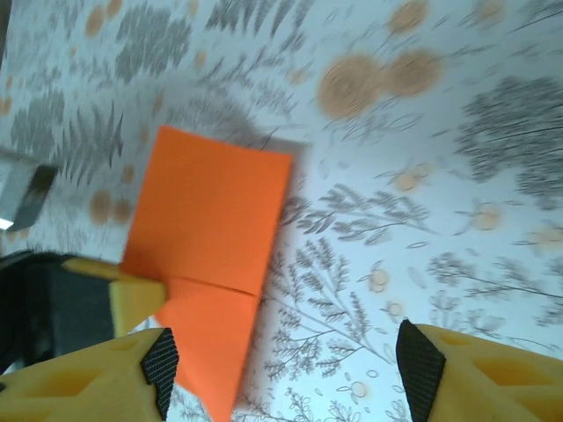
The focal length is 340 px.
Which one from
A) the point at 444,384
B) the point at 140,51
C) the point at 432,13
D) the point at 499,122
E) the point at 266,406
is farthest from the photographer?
the point at 140,51

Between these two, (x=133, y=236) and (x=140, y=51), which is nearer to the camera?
(x=133, y=236)

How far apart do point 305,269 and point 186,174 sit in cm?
11.0

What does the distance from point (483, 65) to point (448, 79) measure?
0.061 feet

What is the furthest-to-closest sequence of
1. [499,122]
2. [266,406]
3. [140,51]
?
[140,51]
[266,406]
[499,122]

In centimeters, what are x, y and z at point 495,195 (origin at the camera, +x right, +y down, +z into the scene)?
(11.3, -0.8, 18.1)

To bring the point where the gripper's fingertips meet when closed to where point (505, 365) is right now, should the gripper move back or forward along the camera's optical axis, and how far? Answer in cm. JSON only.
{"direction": "back", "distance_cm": 2.3}

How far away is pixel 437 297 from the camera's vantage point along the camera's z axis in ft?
0.625

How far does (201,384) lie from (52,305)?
0.112 metres

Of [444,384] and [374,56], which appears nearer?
[444,384]

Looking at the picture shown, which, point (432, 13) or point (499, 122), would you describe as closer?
point (499, 122)

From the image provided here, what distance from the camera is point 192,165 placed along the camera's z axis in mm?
250

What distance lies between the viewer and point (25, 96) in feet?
1.650

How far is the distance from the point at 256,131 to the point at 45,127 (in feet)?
1.184

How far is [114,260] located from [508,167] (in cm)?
34.4

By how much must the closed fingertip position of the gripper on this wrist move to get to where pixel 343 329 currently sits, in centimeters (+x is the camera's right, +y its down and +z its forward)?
(3.6, 3.9, 12.3)

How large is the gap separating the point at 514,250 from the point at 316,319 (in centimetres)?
12.2

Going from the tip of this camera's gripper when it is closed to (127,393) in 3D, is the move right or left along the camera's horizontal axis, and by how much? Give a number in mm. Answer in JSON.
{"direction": "left", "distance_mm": 32}

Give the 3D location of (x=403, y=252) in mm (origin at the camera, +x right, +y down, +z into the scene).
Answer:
(70, 25, 203)

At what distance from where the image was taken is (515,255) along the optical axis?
6.85 inches

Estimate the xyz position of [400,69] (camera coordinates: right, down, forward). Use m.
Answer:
(0.073, -0.089, 0.215)

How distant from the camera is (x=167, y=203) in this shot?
0.817ft

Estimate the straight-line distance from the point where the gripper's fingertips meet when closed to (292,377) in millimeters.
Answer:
158

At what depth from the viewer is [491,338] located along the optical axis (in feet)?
0.575

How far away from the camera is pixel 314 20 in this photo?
25.3 cm

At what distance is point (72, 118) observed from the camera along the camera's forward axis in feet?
1.393

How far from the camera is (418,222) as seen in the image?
0.200 m
